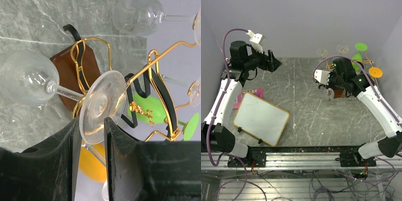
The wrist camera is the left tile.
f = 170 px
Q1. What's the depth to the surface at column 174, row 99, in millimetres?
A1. Approx. 605 mm

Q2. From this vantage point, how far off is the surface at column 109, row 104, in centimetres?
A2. Approx. 16.5 cm

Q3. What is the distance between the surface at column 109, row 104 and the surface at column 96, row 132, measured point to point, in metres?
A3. Approx. 0.030 m

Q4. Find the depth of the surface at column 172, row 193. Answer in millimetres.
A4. Approx. 29 mm

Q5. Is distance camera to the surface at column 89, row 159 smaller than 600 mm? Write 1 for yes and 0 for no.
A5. 1

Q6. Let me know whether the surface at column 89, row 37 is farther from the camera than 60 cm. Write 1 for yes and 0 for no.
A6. 0

